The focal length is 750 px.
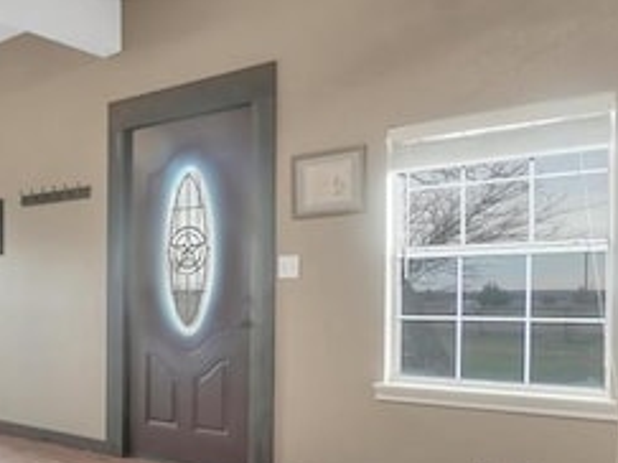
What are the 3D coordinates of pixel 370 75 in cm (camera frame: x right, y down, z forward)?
(26, -79, 424)

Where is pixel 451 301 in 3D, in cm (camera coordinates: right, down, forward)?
(67, 37, 405)

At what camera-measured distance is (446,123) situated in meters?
4.00

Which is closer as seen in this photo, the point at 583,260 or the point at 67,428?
the point at 583,260

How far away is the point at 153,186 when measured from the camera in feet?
16.5

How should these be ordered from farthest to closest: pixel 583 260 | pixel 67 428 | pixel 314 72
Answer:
1. pixel 67 428
2. pixel 314 72
3. pixel 583 260

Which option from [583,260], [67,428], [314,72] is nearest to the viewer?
[583,260]

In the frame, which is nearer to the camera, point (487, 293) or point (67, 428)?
point (487, 293)

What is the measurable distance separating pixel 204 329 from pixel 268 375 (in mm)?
586

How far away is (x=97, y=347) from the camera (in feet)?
16.9

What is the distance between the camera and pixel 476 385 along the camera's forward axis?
3.88m

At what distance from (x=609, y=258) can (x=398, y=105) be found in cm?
123

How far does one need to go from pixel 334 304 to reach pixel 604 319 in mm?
1249

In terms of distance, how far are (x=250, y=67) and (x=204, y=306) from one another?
145cm

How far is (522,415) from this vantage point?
3713mm

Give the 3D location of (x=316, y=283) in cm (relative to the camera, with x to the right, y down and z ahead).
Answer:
(1, 30, 429)

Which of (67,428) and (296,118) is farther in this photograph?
(67,428)

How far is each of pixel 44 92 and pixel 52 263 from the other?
1307 millimetres

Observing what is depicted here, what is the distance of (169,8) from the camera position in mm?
4986

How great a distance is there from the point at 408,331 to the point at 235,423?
3.89 feet

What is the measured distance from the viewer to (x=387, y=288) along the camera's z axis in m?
4.12

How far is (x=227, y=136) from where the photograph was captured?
4723 mm

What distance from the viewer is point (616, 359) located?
11.7 feet
